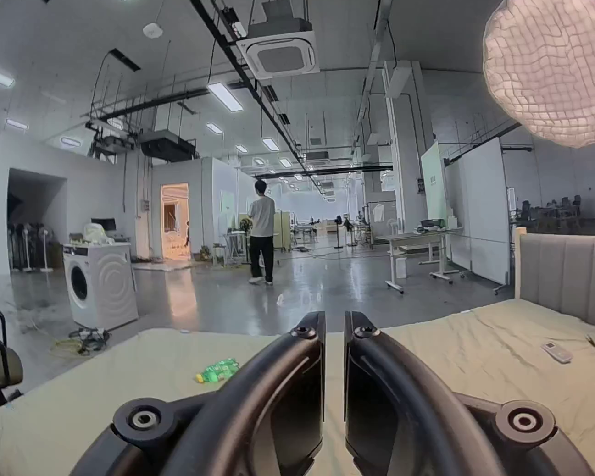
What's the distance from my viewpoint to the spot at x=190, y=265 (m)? 6.43 meters
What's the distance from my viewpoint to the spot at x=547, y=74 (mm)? 628 millimeters
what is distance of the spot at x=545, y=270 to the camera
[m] 0.83 meters
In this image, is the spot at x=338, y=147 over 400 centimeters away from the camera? yes
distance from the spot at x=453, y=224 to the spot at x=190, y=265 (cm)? 596 centimeters
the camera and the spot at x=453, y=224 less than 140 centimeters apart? no
